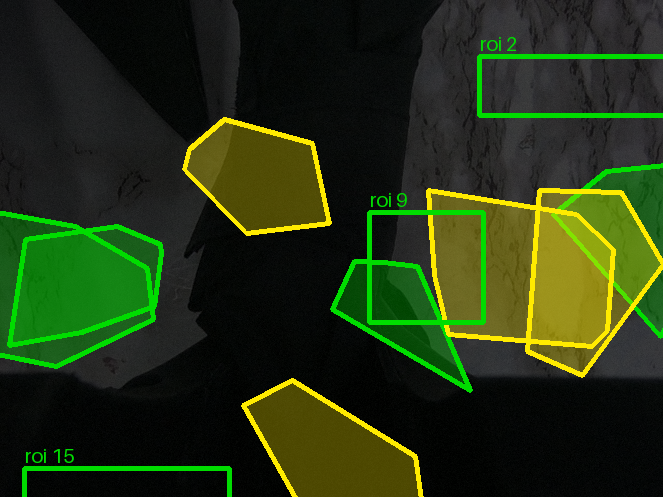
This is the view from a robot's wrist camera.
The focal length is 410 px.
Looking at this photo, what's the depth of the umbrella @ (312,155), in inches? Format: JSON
{"value_in": 3.8}

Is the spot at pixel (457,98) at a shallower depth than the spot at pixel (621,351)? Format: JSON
{"value": true}

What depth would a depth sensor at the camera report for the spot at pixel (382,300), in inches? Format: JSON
{"value_in": 4.5}

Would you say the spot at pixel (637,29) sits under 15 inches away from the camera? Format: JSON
{"value": true}

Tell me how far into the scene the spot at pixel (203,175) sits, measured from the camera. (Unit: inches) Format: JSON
{"value_in": 5.9}

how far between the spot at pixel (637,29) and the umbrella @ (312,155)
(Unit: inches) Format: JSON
{"value_in": 6.0}

